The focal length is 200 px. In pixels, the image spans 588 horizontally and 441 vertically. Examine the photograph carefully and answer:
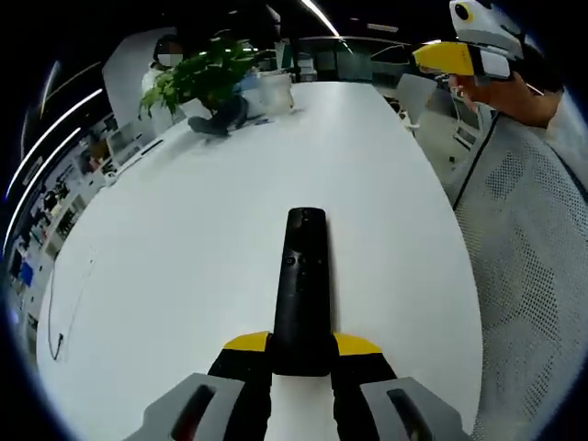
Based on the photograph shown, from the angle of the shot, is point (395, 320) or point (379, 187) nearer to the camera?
point (395, 320)

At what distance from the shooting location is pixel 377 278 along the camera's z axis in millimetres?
154

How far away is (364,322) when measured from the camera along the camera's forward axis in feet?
0.435

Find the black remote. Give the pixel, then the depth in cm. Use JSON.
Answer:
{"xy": [302, 285], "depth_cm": 12.3}

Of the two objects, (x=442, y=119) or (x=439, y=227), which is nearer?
(x=439, y=227)

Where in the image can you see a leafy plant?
(205,76)

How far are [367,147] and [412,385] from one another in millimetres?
337

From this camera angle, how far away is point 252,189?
25.1 cm

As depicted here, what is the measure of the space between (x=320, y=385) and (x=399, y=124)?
1.728ft

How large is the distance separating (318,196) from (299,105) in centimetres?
50.4

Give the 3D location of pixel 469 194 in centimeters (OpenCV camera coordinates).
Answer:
(21.2, -5.4, 17.9)

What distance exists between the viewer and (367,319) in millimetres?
134

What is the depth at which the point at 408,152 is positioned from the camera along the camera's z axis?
285 mm

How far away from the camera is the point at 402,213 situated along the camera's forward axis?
7.76 inches

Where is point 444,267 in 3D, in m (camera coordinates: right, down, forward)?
(0.134, 0.030, 0.149)

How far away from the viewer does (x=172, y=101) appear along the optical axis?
35.7 centimetres

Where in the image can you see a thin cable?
(50, 317)

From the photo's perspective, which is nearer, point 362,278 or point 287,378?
point 287,378

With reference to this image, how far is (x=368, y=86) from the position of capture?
2.766 ft

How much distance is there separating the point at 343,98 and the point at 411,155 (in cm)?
48.1
